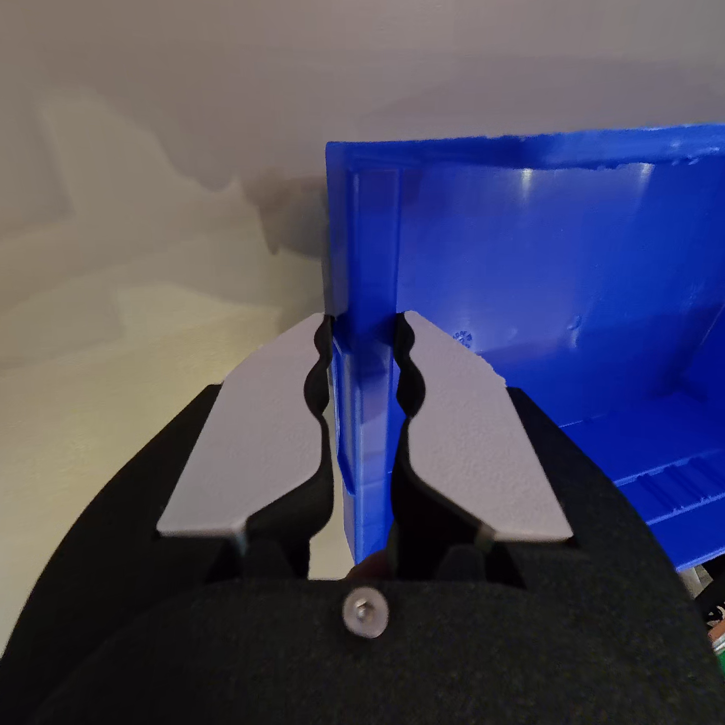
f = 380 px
Which of the surface at x=39, y=136 and the surface at x=427, y=405 is at the greater distance from the camera?
surface at x=39, y=136
The surface at x=650, y=397 or the surface at x=181, y=198, farther from camera?
surface at x=650, y=397
The surface at x=281, y=480 is less than 4 cm from camera, true?
no
Estimate depth: the surface at x=462, y=540. Give it in centimetres. Roughly is fine.
7
How much distance lies between the surface at x=281, y=480 and the surface at x=181, y=198, point to point, in centimetres? Roughly is fine.
11
Between the surface at x=462, y=540 and the surface at x=427, y=405, what's the distance, in centimetres? Roughly is fine.
3
How far would I have to move to get from the surface at x=39, y=136 to the surface at x=650, y=397 in a straight line, in centimetres? Roughly is fine.
38
The surface at x=603, y=561 is how far from the camera, in centimetres? Roughly is fine.
6
